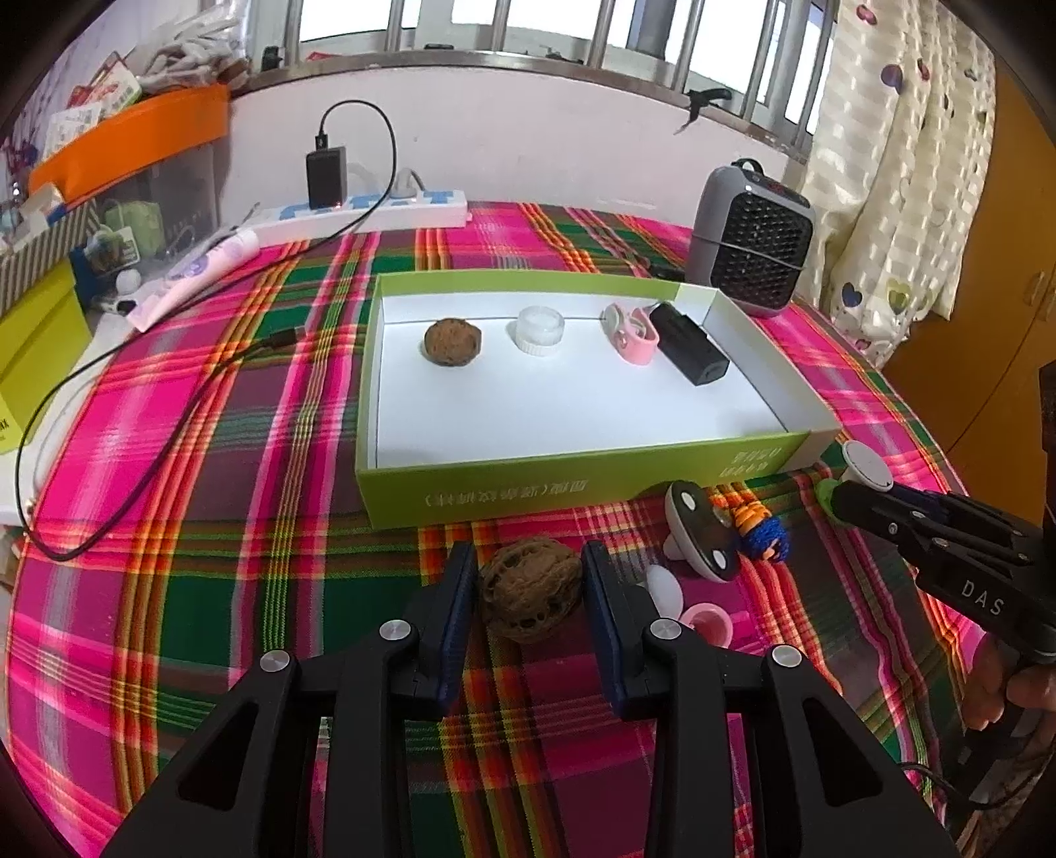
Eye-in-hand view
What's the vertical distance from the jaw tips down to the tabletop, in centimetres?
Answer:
1.7 cm
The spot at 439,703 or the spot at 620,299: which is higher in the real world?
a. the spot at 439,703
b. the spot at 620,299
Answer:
a. the spot at 439,703
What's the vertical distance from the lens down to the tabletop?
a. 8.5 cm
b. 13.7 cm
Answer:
b. 13.7 cm
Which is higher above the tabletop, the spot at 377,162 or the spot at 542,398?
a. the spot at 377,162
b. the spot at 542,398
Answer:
a. the spot at 377,162
